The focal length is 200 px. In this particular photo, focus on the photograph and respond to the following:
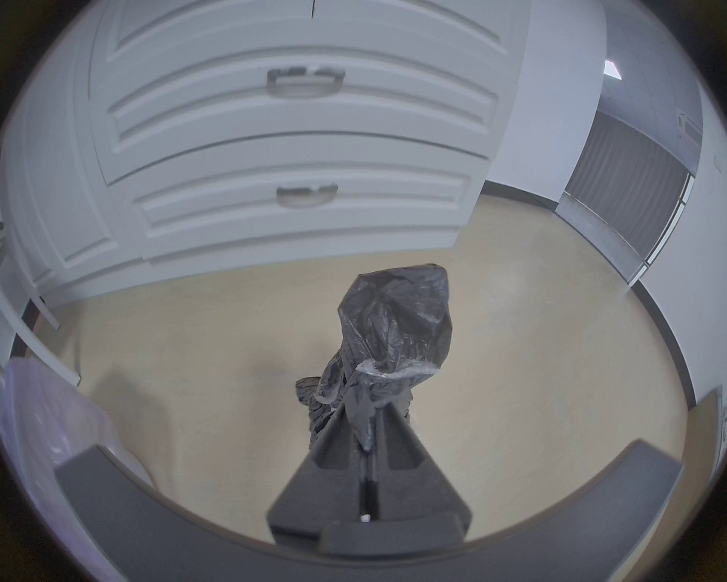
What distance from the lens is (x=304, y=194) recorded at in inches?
12.86

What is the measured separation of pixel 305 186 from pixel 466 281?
0.42 meters

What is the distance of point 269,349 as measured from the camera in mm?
295

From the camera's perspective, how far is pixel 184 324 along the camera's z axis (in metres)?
0.30

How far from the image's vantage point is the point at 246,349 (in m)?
0.29

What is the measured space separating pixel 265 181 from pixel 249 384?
32.9 cm

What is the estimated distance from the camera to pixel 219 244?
0.35 meters

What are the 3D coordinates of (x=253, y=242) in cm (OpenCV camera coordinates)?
(-22.7, -10.1, 37.0)

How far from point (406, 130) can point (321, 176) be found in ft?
0.56

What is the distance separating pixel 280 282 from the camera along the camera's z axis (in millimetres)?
395

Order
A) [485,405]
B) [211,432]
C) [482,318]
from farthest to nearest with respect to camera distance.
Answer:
[482,318], [485,405], [211,432]

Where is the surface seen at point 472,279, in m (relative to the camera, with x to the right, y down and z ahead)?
(0.283, -0.031, 0.468)

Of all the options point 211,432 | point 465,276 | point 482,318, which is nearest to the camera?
point 211,432

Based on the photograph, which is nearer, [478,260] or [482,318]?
[482,318]

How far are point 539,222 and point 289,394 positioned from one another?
5.053ft

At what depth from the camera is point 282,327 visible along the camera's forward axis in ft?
1.07

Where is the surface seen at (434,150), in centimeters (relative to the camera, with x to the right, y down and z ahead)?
(13.6, -26.8, 31.5)

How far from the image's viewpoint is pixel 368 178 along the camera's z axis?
1.096ft

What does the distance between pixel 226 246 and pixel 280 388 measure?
306mm

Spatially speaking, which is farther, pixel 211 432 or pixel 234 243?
pixel 234 243

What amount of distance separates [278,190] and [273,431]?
37.7cm

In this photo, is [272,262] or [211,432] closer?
[211,432]

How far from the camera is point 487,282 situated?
46.7cm
